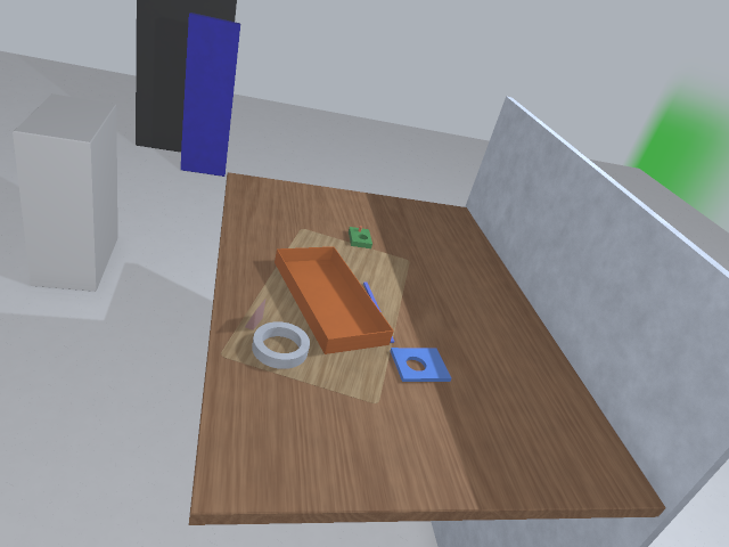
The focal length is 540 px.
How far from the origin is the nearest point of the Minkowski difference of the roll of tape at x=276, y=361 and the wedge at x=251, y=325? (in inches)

0.7

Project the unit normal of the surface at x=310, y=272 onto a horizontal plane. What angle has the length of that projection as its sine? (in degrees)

0

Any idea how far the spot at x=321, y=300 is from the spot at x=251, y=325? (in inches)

7.7

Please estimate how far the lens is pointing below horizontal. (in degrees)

32

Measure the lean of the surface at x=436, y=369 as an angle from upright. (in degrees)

90

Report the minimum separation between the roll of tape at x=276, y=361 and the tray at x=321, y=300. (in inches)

1.1

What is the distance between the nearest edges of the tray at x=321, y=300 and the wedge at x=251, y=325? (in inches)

3.5

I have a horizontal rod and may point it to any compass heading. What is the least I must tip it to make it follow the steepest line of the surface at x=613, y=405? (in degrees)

90

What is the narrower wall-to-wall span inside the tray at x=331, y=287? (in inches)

5.8

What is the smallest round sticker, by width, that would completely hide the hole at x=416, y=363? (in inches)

1.7

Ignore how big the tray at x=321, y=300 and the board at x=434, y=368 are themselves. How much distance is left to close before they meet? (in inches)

0.7

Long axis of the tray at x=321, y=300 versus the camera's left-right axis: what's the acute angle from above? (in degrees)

64

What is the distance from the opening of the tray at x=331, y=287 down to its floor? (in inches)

1.5

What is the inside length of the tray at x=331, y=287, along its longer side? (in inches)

12.7

